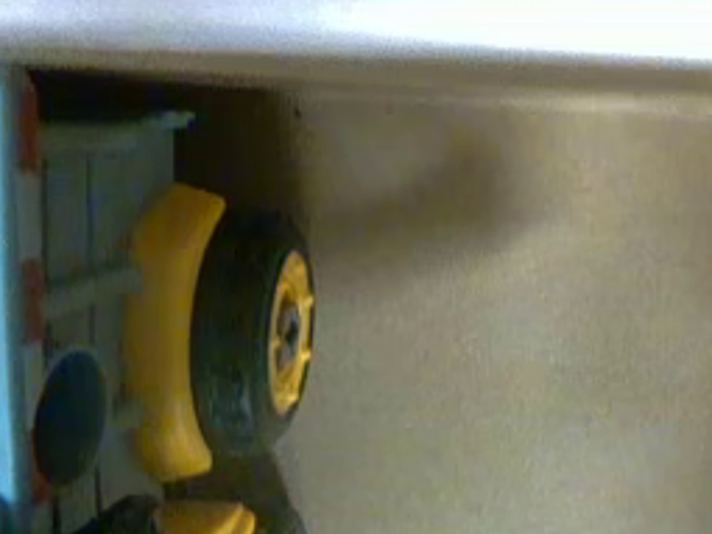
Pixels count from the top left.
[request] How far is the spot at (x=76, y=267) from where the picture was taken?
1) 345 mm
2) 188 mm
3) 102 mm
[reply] 3) 102 mm
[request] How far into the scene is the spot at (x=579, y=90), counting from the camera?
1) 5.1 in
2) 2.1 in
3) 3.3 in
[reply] 1) 5.1 in
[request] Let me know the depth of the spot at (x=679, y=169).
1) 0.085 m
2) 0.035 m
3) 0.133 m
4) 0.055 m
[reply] 3) 0.133 m
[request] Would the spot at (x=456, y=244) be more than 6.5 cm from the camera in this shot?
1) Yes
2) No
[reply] 1) Yes
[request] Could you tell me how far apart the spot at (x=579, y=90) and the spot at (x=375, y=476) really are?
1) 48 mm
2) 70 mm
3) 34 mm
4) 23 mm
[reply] 2) 70 mm
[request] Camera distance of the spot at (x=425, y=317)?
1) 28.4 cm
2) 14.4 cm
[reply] 2) 14.4 cm
